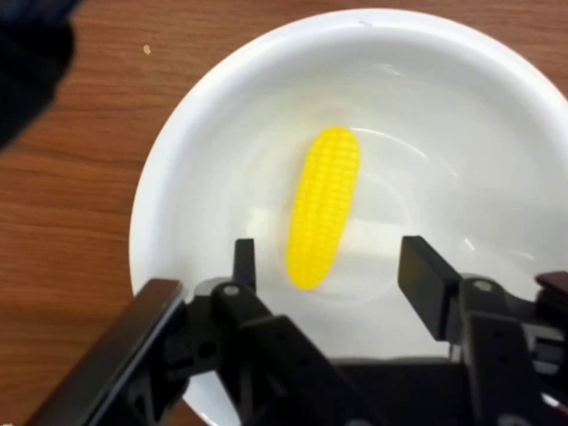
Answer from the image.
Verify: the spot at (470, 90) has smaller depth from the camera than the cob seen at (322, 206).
Yes
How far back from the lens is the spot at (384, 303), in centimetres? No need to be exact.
Roughly 27 cm.
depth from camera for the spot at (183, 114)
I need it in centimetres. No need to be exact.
The camera is 19 cm from the spot at (183, 114).
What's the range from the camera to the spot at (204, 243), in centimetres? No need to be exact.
Somewhere near 24 cm.
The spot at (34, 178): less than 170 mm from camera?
No
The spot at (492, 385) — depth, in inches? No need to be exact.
It's roughly 3 in from the lens.
